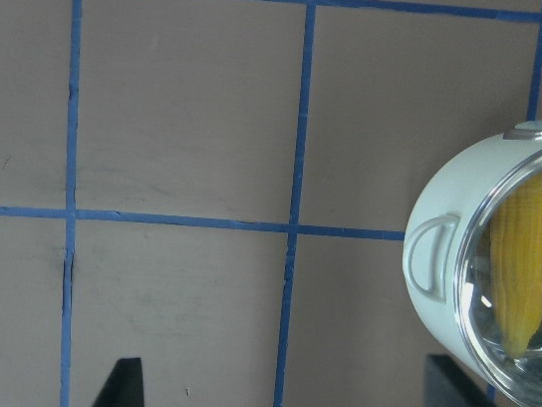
The TCP must translate sideways to align with the lid at pixel [507, 261], by twenty-three centimetres right.
In the plane perpendicular to the gripper's axis, the tool must move to align with the corn at pixel [523, 221] by twenty-three centimetres right and one centimetre up.
The left-right offset of the pot at pixel [450, 269] with respect to the end effector is fifteen centimetres right.
For the fingertips to be even with the pot at pixel [450, 269], the arm must advance twenty-one centimetres.
The along-axis distance from the fingertips to the corn at pixel [523, 221] works out to twenty-five centimetres.
